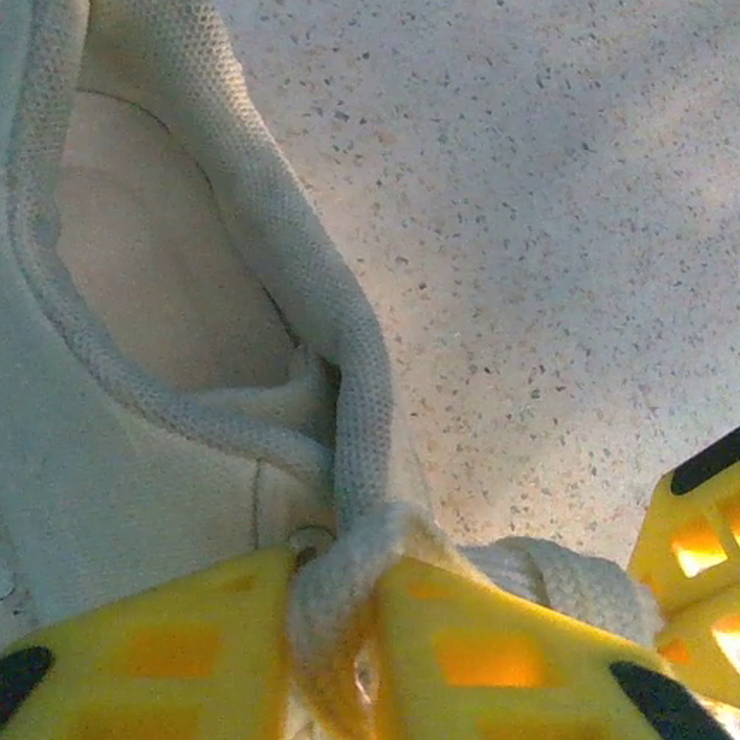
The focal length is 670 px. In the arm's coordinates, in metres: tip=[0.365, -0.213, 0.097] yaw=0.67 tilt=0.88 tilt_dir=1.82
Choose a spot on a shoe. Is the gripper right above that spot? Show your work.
Shoe: pixel (152, 325)
Spot straight below the gripper: (314, 587)
Gap right in the picture ≈ -0.015 m
Gap up in the picture ≈ 0.059 m
Picture right, in the arm's axes = (cos(yaw), sin(yaw)) = (cos(0.67), sin(0.67)) = (0.784, 0.621)
Picture up, in the arm's axes = (-sin(yaw), cos(yaw)) = (-0.621, 0.784)
Move = gap right · picture right + gap up · picture up = -0.015 · (0.784, 0.621) + 0.059 · (-0.621, 0.784) = (-0.048, 0.037) m
New position = tip + move = (0.365, -0.213) + (-0.048, 0.037) = (0.317, -0.176) m
Length of the move = √((-0.048)² + 0.037²) = 0.061 m
Lined up (within 0.02 m)? 0.061 ≥ 0.02, so no
